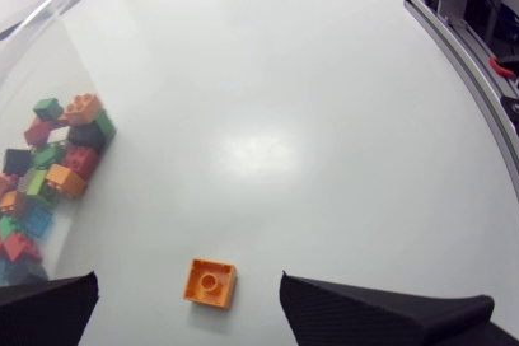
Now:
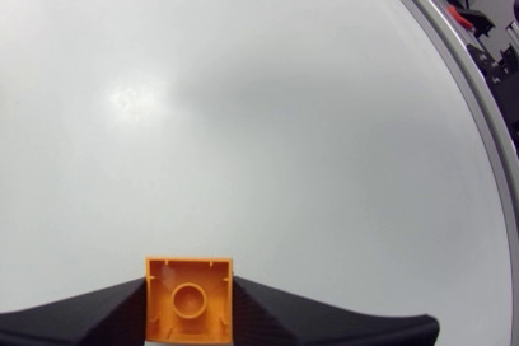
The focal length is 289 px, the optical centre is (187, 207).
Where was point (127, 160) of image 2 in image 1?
[216, 206]
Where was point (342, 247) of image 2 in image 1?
[354, 277]
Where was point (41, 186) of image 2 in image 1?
[158, 216]
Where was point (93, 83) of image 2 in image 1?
[197, 152]
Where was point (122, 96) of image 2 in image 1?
[216, 163]
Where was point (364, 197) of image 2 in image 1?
[378, 243]
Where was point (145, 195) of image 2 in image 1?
[224, 229]
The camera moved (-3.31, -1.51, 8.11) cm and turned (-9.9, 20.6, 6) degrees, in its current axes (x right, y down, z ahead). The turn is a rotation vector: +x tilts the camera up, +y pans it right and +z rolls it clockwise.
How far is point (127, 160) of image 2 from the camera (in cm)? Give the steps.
In image 1: (216, 206)
Lens distortion: small
Without the rotation = (216, 206) rotated by (9.9, -20.6, -6) degrees = (107, 157)
Disparity in x = 107 - 127 = -20 px
Pixels from centre = 107 - 187 = -80 px
Depth = (focal length * move right - pixels from centre * move ahead) / disparity = (289 * (-3.31) - (-80) * 8.11) / (-20) = (-956.59 - (-648.8)) / (-20) = -307.79 / (-20) = 15.4 cm
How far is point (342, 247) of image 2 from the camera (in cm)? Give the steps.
In image 1: (354, 277)
Lens distortion: too large to triangulate
Depth ≈ 14.4 cm
